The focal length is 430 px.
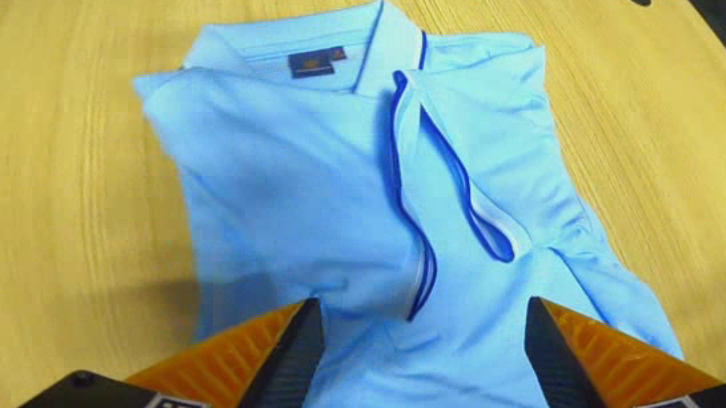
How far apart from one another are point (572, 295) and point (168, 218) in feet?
0.837

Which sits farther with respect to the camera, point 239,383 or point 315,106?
point 315,106

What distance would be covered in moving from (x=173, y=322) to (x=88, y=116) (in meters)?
0.166

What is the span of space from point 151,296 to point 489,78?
0.273 meters

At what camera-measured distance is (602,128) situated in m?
0.290

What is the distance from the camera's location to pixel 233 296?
23.2 cm

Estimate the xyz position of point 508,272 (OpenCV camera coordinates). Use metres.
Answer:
(0.087, 0.051, 0.251)

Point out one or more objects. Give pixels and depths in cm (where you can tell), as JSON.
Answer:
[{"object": "light blue polo shirt", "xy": [373, 203], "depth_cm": 25.8}, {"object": "wooden table", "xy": [13, 176]}]

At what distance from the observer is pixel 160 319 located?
220mm

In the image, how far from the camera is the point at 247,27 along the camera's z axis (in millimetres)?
279

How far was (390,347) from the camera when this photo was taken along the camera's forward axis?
0.758 ft

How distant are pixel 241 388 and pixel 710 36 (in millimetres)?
603

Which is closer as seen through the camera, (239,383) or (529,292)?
(239,383)

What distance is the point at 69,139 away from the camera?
24.5cm

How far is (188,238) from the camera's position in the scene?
0.240m

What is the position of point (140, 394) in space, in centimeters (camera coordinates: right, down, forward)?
(-5.4, 5.3, 8.2)

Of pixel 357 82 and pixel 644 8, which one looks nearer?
pixel 357 82

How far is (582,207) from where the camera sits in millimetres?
248
